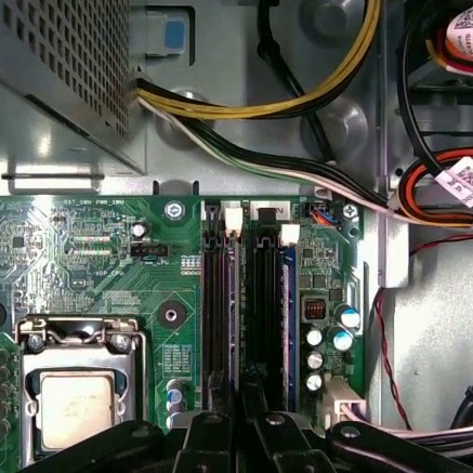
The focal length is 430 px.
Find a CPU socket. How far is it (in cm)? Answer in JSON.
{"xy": [84, 380], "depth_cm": 17.2}
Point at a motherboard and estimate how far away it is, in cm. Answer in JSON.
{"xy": [39, 322], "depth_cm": 17.5}
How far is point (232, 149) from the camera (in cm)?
17.3
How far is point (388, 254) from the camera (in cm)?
18.4
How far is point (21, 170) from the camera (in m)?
0.170
